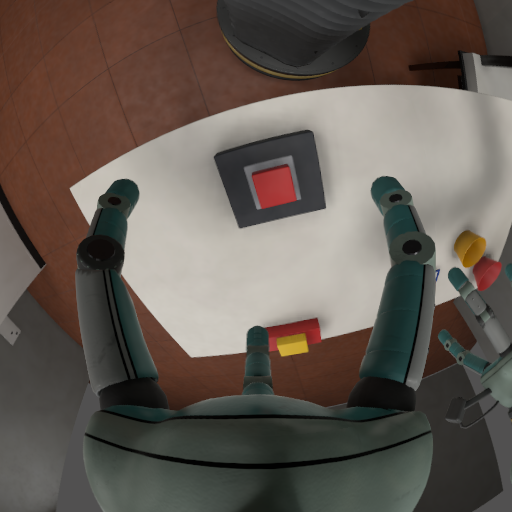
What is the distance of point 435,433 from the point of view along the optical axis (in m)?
2.157

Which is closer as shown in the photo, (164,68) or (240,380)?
(164,68)

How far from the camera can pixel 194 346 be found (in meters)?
0.634

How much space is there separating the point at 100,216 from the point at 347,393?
3.851 m

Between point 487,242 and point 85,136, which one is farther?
point 85,136

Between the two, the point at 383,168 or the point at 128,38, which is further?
the point at 128,38

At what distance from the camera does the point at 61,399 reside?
1592 mm

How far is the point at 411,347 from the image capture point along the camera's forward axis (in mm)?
45

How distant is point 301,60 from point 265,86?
0.365m

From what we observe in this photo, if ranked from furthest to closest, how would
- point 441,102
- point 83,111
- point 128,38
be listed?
1. point 83,111
2. point 128,38
3. point 441,102

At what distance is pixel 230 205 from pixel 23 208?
74.73 inches

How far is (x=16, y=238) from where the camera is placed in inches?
43.55

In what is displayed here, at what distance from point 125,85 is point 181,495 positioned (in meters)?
1.279

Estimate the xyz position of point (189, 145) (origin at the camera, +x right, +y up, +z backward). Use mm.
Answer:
(-102, 169, -313)

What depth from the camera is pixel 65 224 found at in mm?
1190

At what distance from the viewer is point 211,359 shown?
211.0cm

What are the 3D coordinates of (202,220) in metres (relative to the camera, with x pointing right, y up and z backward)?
(-0.094, 0.062, -0.391)

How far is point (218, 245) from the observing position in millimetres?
422

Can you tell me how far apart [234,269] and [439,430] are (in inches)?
181.98

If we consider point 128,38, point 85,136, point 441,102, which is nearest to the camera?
point 441,102

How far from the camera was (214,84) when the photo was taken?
801 mm

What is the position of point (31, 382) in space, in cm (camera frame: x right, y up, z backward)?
(-237.3, -133.7, -130.7)

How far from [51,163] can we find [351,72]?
1727 mm
